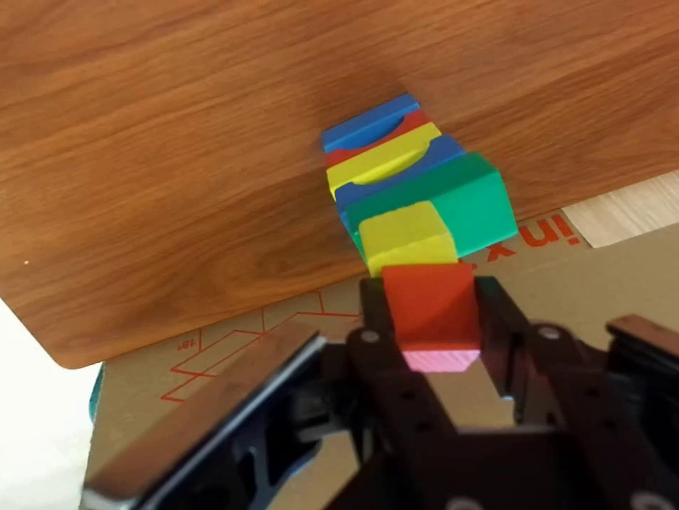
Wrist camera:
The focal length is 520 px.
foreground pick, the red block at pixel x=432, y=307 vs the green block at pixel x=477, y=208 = the red block
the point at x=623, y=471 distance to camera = 7.6 centimeters
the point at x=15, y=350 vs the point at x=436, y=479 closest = the point at x=436, y=479
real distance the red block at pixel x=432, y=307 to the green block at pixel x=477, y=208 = 5.8 centimeters
